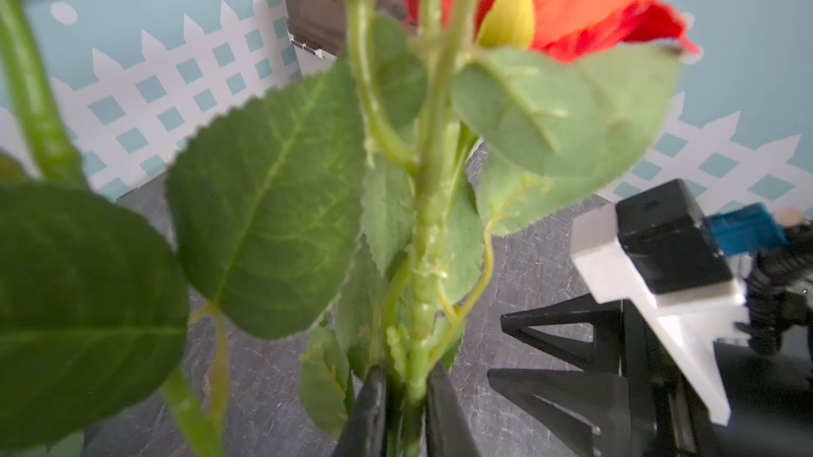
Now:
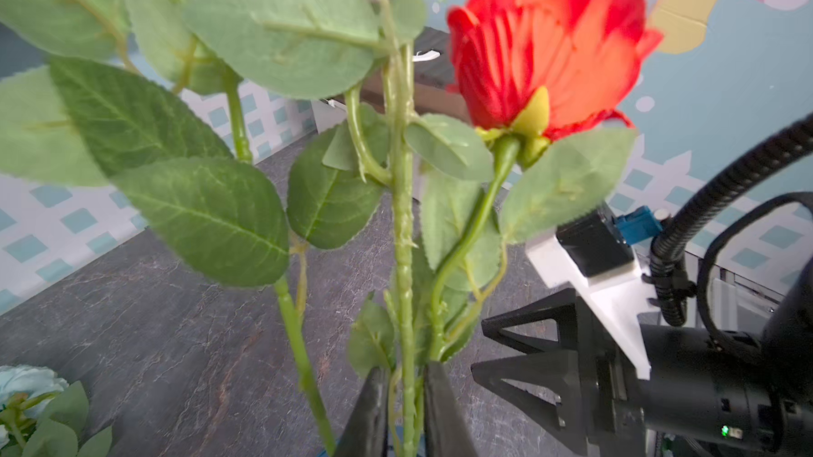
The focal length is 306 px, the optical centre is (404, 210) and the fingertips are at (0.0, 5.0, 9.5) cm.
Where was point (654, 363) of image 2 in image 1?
[735, 406]
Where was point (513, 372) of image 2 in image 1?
[541, 389]
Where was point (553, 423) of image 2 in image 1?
[586, 450]
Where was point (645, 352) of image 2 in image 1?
[724, 392]
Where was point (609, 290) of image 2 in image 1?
[685, 314]
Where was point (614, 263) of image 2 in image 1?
[701, 281]
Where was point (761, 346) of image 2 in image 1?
out of view
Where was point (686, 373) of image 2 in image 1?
[779, 421]
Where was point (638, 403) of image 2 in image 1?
out of view
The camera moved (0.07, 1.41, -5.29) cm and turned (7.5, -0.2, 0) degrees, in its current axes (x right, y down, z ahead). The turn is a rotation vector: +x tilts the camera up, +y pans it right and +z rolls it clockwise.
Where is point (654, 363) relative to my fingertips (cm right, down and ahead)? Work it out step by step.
Match in image 1: (735, 406)
Lens distortion: small
Corrected for the turn = (735, 406) rotated by (-7.5, 0.2, 0) degrees = (771, 469)
Disparity in x = 771 - 654 = 117 px
Pixels from centre = 771 - 404 = 367 px
Depth = (focal length * move right - pixels from centre * move ahead) / disparity = (306 * 0.07 - 367 * (-5.29)) / 117 = (21.42 - (-1941.43)) / 117 = 1962.85 / 117 = 16.8 cm
Right of the camera ≈ 13.7 cm
Down from the camera ≈ 7.9 cm
From the fingertips = (right, down, depth) - fingertips = (13.7, 7.9, 16.8) - (0.0, 5.0, 9.5) = (13.7, 2.9, 7.3) cm
Is that point where the fingertips would close? no
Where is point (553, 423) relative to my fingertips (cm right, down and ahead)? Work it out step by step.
Match in image 1: (586, 450)
Lens distortion: small
Corrected for the turn = (586, 450) rotated by (-7.5, 0.2, 0) degrees = (610, 523)
Disparity in y = 523 - 423 = 100 px
Pixels from centre = 523 - 210 = 313 px
Depth = (focal length * move down - pixels from centre * move ahead) / disparity = (306 * 1.41 - 313 * (-5.29)) / 100 = (431.46 - (-1655.77)) / 100 = 2087.23 / 100 = 20.9 cm
Right of the camera ≈ 10.2 cm
Down from the camera ≈ 13.7 cm
From the fingertips = (right, down, depth) - fingertips = (10.2, 13.7, 20.9) - (0.0, 5.0, 9.5) = (10.2, 8.7, 11.4) cm
Is that point where the fingertips would close? no
